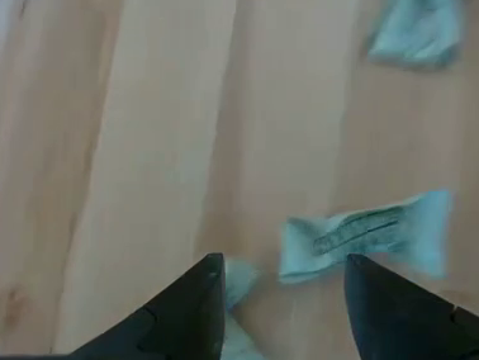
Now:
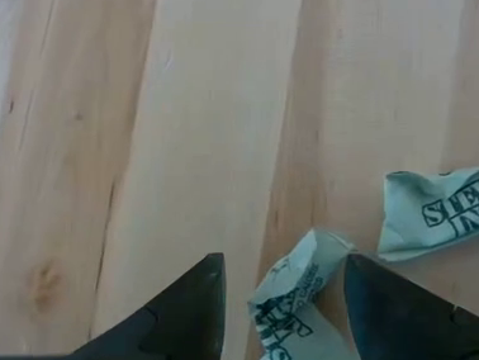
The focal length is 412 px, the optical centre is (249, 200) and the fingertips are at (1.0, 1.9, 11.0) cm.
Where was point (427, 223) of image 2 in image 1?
[316, 253]
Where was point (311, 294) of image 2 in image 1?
[228, 308]
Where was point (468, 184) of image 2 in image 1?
[343, 225]
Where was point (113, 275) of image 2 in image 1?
[70, 299]
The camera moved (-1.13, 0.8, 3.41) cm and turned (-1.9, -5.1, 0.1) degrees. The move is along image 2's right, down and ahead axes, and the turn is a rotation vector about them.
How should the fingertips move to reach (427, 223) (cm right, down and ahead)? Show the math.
Same point in image 1: (316, 253)
Lens distortion: small
Without the rotation = (316, 253) rotated by (1.9, 5.1, -0.1) degrees = (354, 240)
Parallax in x = 354 - 427 = -73 px
Pixels from centre = 354 - 249 = 105 px
Depth = (focal length * move right - pixels from centre * move ahead) / parallax = (412 * (-1.13) - 105 * 3.41) / (-73) = (-465.56 - 358.05) / (-73) = -823.61 / (-73) = 11.3 cm
Right of the camera = (x - centre x) * depth / focal length = (427 - 249) * 11.3 / 412 = 4.9 cm
Down from the camera = (y - centre y) * depth / focal length = (223 - 200) * 11.3 / 412 = 0.6 cm
Offset = (right, down, depth) - fingertips = (4.9, 0.6, 11.3) - (1.0, 1.9, 11.0) = (3.9, -1.3, 0.3) cm
Between the fingers? maybe
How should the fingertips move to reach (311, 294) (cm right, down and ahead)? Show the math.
Same point in image 1: (228, 308)
Lens distortion: small
Without the rotation = (228, 308) rotated by (1.9, 5.1, -0.1) degrees = (265, 293)
Parallax in x = 265 - 311 = -46 px
Pixels from centre = 265 - 249 = 16 px
Depth = (focal length * move right - pixels from centre * move ahead) / parallax = (412 * (-1.13) - 16 * 3.41) / (-46) = (-465.56 - 54.56) / (-46) = -520.12 / (-46) = 11.3 cm
Right of the camera = (x - centre x) * depth / focal length = (311 - 249) * 11.3 / 412 = 1.7 cm
Down from the camera = (y - centre y) * depth / focal length = (294 - 200) * 11.3 / 412 = 2.6 cm
Offset = (right, down, depth) - fingertips = (1.7, 2.6, 11.3) - (1.0, 1.9, 11.0) = (0.7, 0.7, 0.3) cm
Between the fingers? yes
